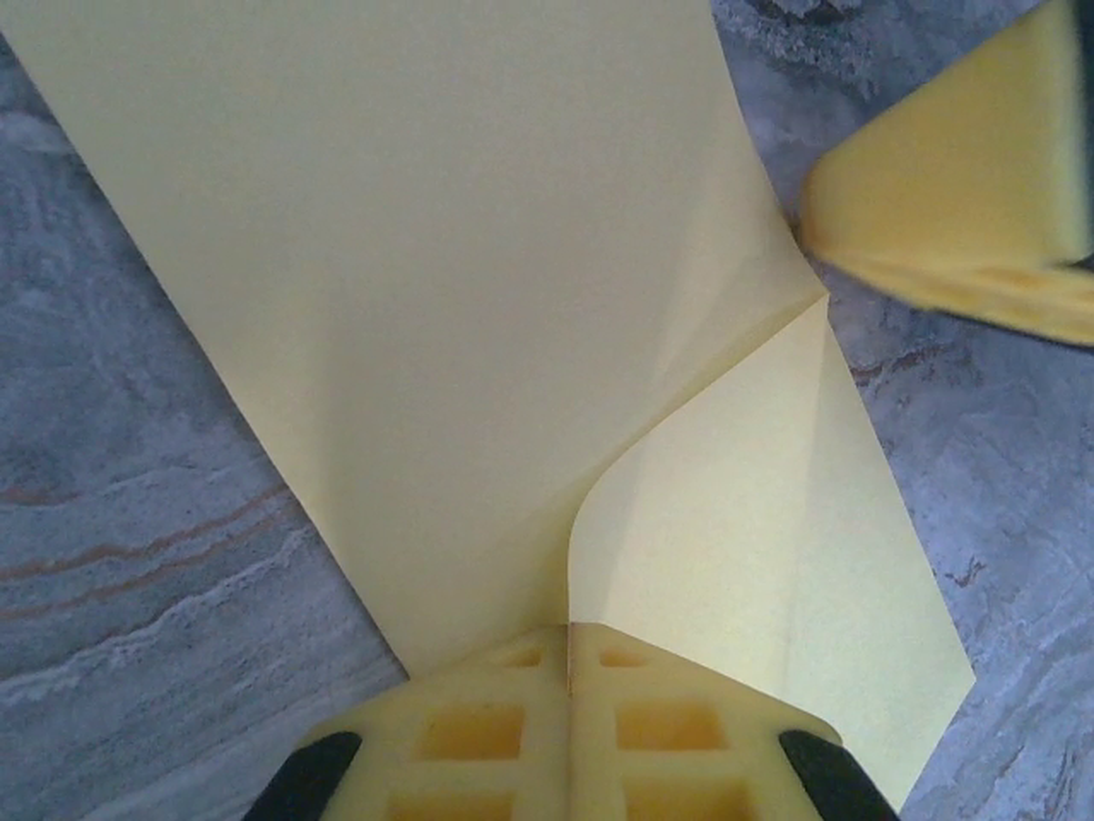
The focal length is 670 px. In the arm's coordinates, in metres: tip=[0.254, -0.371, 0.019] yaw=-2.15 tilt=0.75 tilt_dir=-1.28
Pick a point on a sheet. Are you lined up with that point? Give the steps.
Sheet: at (447, 291)
Where the gripper would land if lowered straight down: (554, 659)
Gap right in the image: about -0.018 m
Gap up in the image: about 0.050 m
Image right, in the arm's axes = (cos(yaw), sin(yaw)) = (cos(-2.15), sin(-2.15)) = (-0.547, -0.837)
Image up, in the arm's axes = (-sin(yaw), cos(yaw)) = (0.837, -0.547)
Move = gap right * image right + gap up * image up = -0.018 * (-0.547, -0.837) + 0.050 * (0.837, -0.547) = (0.052, -0.012) m
Goal = tip + move = (0.254, -0.371) + (0.052, -0.012) = (0.306, -0.383) m
Distance to move = sqrt(0.052^2 + (-0.012)^2) = 0.053 m
Lined up (within 0.02 m)? 0.053 >= 0.02, so no
